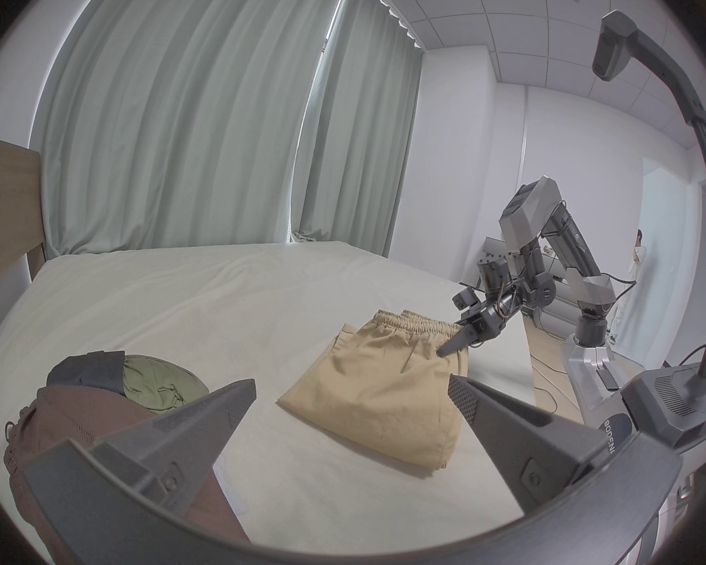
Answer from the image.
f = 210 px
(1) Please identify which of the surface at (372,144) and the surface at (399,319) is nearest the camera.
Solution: the surface at (399,319)
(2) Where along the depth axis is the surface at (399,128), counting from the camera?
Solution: ~72 inches
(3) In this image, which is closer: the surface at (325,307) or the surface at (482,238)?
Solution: the surface at (325,307)
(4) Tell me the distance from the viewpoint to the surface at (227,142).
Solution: ~34 inches
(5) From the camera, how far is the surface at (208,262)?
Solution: ~30 inches
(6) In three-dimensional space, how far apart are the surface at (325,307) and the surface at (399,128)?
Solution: ~84 inches
